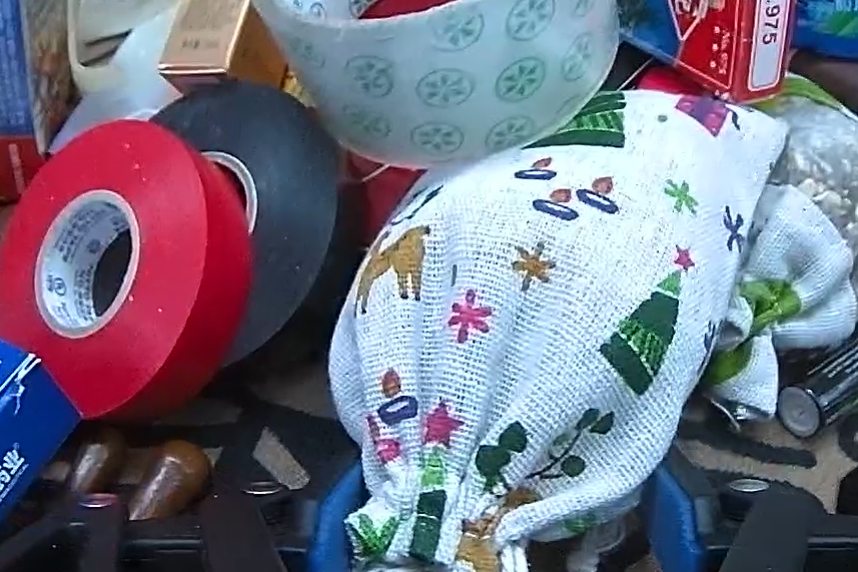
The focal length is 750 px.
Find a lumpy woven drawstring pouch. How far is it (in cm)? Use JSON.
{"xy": [552, 297], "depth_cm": 13.3}
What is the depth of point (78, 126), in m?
0.21
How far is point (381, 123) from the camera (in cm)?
17.7
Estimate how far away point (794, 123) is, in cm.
21.8
